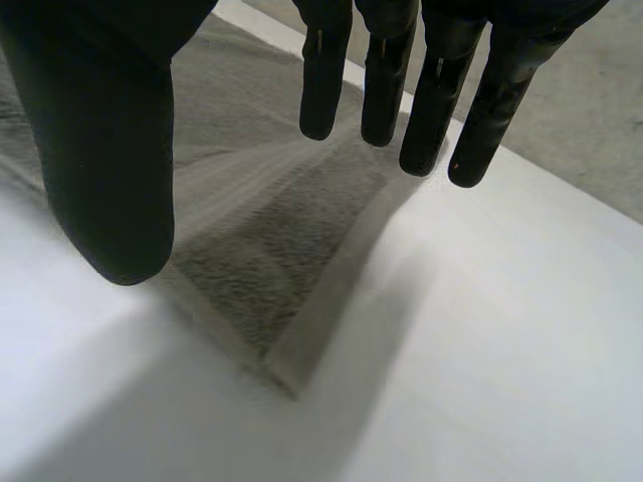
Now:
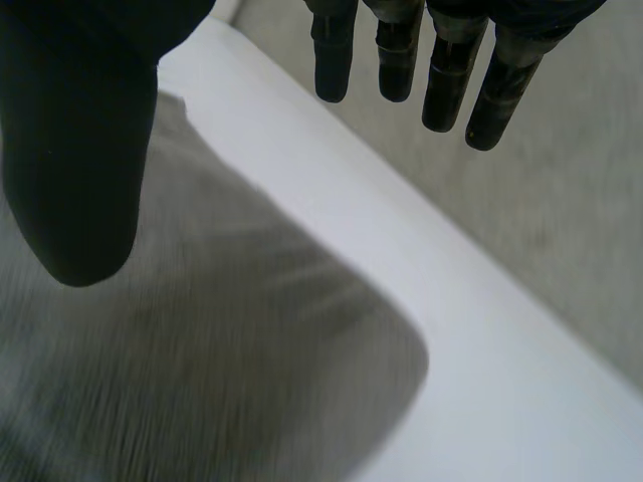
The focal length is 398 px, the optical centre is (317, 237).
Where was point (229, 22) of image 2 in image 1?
out of view
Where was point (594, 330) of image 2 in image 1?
[545, 113]
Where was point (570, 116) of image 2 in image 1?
out of view
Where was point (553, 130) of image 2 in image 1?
out of view
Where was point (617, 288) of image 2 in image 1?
[557, 61]
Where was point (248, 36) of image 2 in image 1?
out of view
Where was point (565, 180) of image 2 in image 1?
out of view
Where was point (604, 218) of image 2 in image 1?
out of view
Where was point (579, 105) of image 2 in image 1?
out of view
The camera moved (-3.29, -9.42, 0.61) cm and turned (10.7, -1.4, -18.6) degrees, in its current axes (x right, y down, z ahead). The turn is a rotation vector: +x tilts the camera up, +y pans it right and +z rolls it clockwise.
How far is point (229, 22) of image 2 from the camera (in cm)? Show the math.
In image 1: out of view, so can't triangulate
Depth ≈ 84.5 cm
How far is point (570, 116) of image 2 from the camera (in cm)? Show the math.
In image 1: out of view, so can't triangulate
Depth ≈ 57.0 cm
